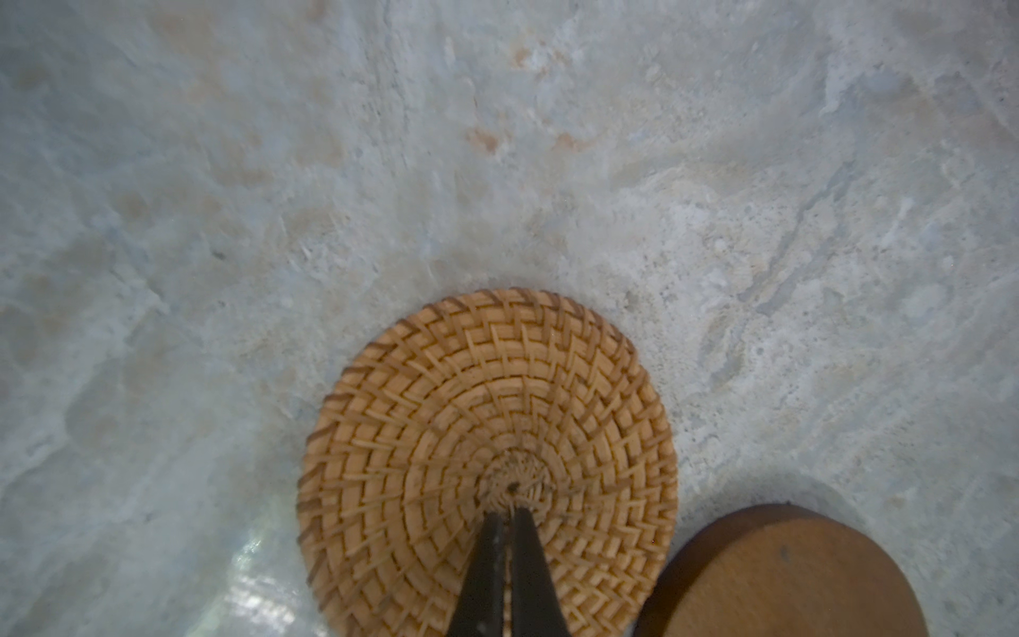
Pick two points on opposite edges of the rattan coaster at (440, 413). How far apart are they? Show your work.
Physical size: about 10.2 cm
Opposite edges: (303, 462), (676, 462)
Size in pixels = 676 - 303 = 373 px
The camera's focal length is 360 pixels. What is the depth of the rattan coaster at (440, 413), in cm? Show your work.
Distance = focal length * physical size / size in pixels = 360 * 10.2 / 373 = 9.8 cm
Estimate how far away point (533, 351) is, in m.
0.098
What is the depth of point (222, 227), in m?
0.088
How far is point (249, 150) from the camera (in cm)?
9.0
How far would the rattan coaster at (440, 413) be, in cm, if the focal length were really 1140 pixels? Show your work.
Distance = focal length * physical size / size in pixels = 1140 * 10.2 / 373 = 31.2 cm
